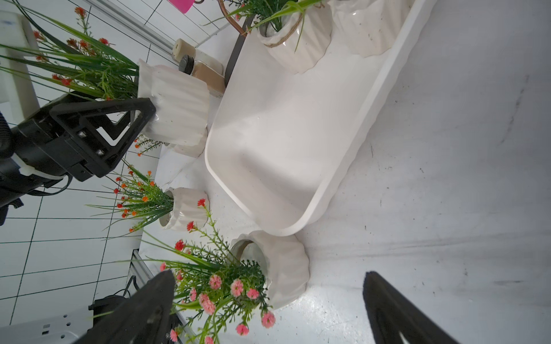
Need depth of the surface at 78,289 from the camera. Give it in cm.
62.7 centimeters
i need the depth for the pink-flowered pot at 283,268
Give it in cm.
22.2 centimeters
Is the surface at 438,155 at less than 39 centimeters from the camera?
Yes
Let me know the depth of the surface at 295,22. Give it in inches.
10.1 inches
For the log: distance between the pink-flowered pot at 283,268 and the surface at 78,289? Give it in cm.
79.7 centimeters
